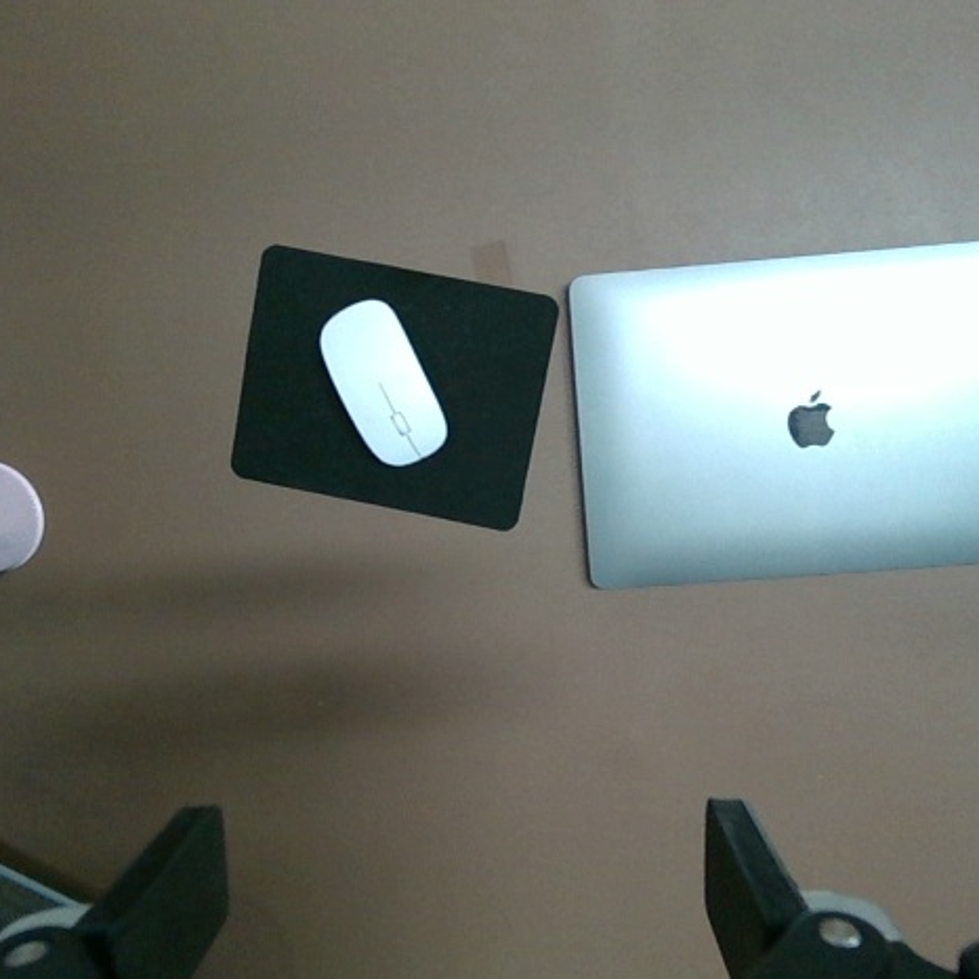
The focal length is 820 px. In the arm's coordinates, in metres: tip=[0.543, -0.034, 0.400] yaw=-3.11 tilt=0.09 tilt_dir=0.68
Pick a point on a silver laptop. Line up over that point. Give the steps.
Silver laptop: at (809, 421)
Going straight down, the gripper lands at: (549, 519)
Error right in the picture ≈ 0.173 m
Error up in the picture ≈ 0.065 m
Picture right, in the arm's axes = (cos(yaw), sin(yaw)) = (cos(-3.11), sin(-3.11)) = (-1.000, -0.032)
Picture up, in the arm's axes = (-sin(yaw), cos(yaw)) = (0.032, -1.000)
Move = error right × picture right + error up × picture up = 0.173 × (-1.000, -0.032) + 0.065 × (0.032, -1.000) = (-0.171, -0.071) m
Target = tip + move = (0.543, -0.034) + (-0.171, -0.071) = (0.372, -0.105) m
Distance to move = √((-0.171)² + (-0.071)²) = 0.185 m
Lined up already (within 0.02 m)? 0.185 ≥ 0.02, so no
